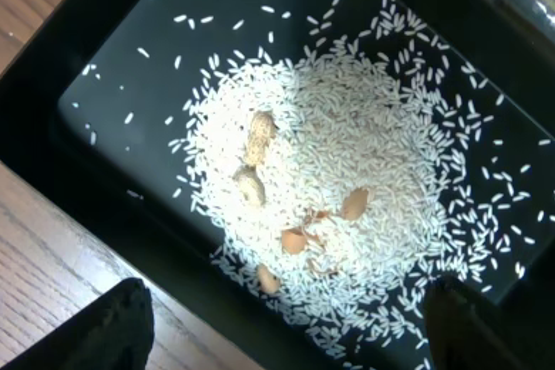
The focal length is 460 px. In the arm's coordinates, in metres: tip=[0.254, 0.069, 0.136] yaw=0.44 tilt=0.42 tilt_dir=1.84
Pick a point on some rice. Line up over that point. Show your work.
Rice: pixel (323, 209)
Where the gripper would land: (262, 193)
Offset right in the picture ≈ 0.031 m
Offset up in the picture ≈ -0.009 m
Picture right, in the arm's axes = (cos(yaw), sin(yaw)) = (cos(0.44), sin(0.44)) = (0.905, 0.426)
Picture up, in the arm's axes = (-sin(yaw), cos(yaw)) = (-0.426, 0.905)
Move = offset right × picture right + offset up × picture up = 0.031 × (0.905, 0.426) + (-0.009) × (-0.426, 0.905) = (0.032, 0.005) m
New position = tip + move = (0.254, 0.069) + (0.032, 0.005) = (0.286, 0.074) m
Distance to move = √(0.032² + 0.005²) = 0.032 m
Already lined up (within 0.02 m)? 0.032 ≥ 0.02, so no
